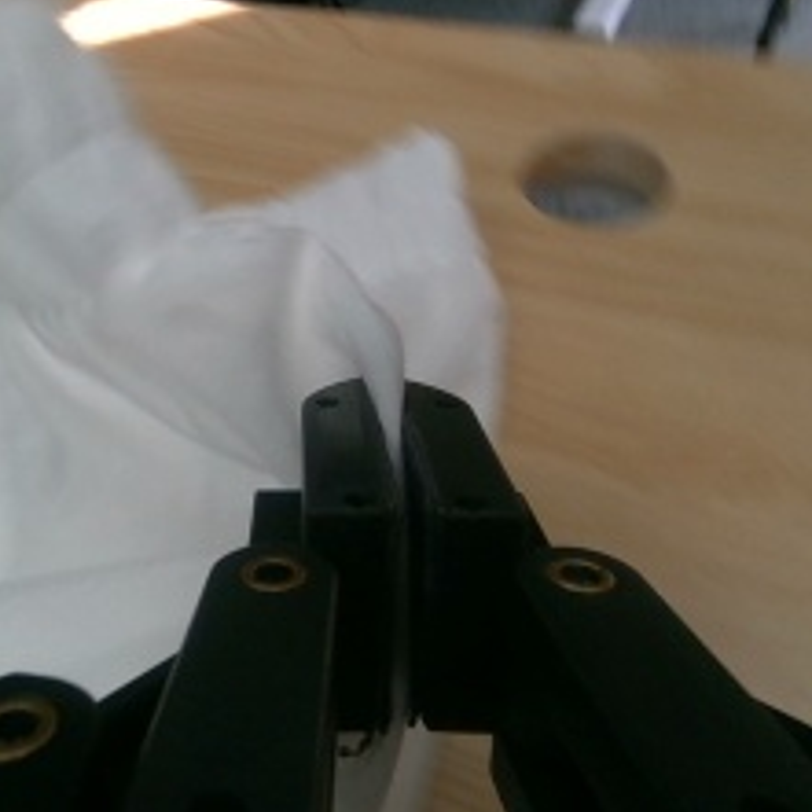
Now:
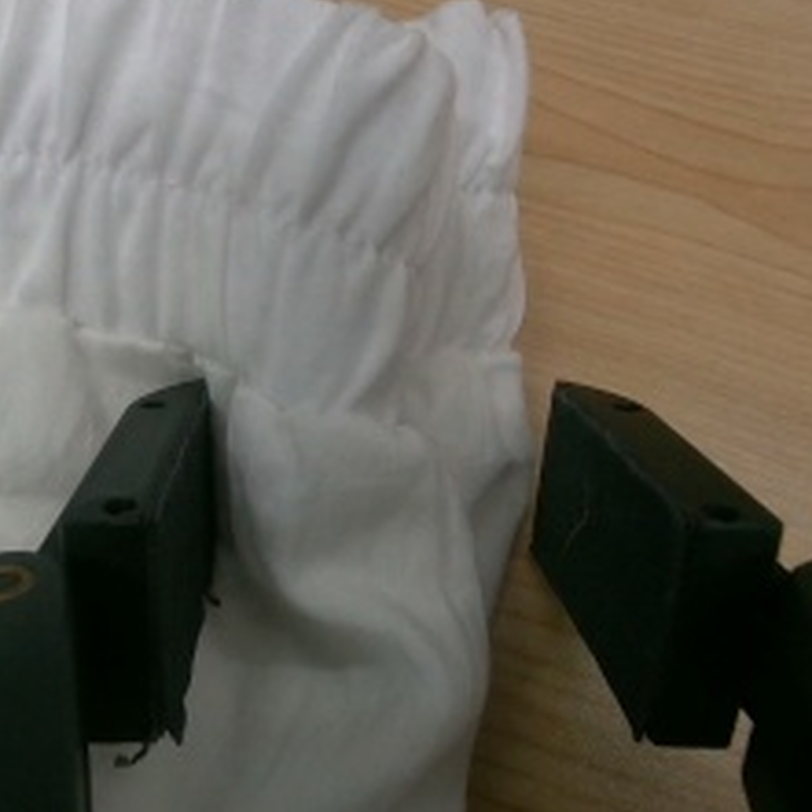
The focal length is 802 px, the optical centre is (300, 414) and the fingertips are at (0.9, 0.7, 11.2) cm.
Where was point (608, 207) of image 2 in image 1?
[539, 473]
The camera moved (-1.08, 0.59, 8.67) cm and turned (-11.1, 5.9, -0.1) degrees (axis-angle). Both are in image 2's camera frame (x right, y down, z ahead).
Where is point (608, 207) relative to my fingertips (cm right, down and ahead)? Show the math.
Match in image 1: (539, 473)
Lens distortion: small
Corrected for the turn = (539, 473) rotated by (11.1, -5.9, 0.1) degrees = (452, 318)
Shift in x = 452 - 608 = -156 px
Pixels from centre = 452 - 300 = 152 px
Depth = (focal length * move right - pixels from centre * move ahead) / shift = (802 * (-1.08) - 152 * 8.67) / (-156) = (-866.16 - 1317.84) / (-156) = -2184 / (-156) = 14.0 cm
Right of the camera = (x - centre x) * depth / focal length = (608 - 300) * 14.0 / 802 = 5.4 cm
Down from the camera = (y - centre y) * depth / focal length = (207 - 414) * 14.0 / 802 = -3.6 cm
From the fingertips = (right, down, depth) - fingertips = (5.4, -3.6, 14.0) - (0.9, 0.7, 11.2) = (4.5, -4.3, 2.8) cm
Between the fingers? no
